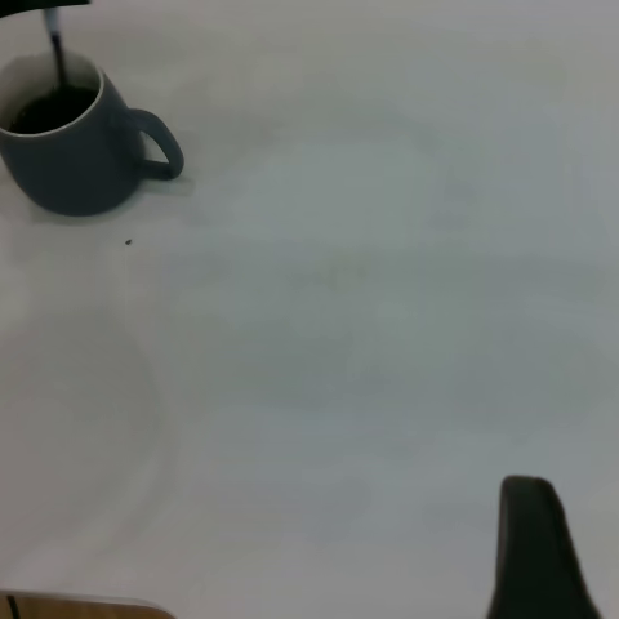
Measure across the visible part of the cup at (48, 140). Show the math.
Actual size ≈ 9.1 cm
Endpoints: (5, 163), (124, 103)
Apparent size = √((124 - 5)² + (163 - 103)²) = 133 px
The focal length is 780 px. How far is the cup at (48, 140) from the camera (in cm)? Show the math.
Depth = focal length × actual size / apparent size = 780 × 9.1 / 133 = 53.4 cm
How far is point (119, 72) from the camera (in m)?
0.65
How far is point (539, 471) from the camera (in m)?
0.48
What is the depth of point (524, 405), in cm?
50.3
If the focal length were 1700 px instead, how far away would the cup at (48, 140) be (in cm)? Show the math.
Depth = focal length × actual size / apparent size = 1700 × 9.1 / 133 = 116.3 cm
